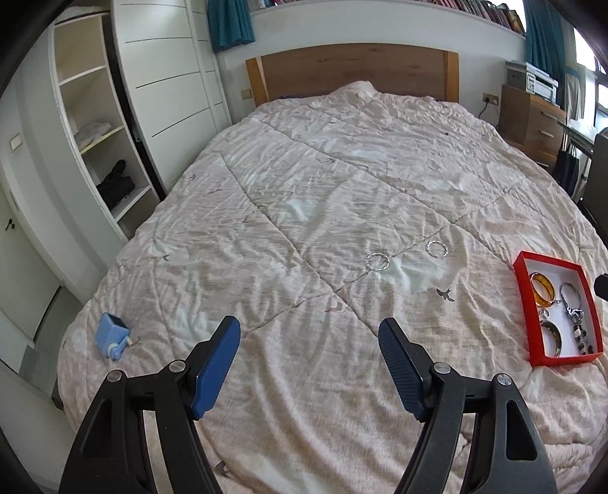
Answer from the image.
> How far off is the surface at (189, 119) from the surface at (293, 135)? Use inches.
Roughly 31.0 inches
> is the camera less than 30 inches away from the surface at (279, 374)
Yes
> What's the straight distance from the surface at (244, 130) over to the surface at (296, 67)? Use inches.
Roughly 32.0 inches
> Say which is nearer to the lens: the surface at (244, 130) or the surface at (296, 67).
The surface at (244, 130)
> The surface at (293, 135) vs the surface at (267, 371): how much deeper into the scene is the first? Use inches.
Roughly 24.0 inches
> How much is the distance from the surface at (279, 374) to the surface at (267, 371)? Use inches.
Roughly 0.7 inches
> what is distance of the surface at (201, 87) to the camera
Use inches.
Roughly 45.3 inches
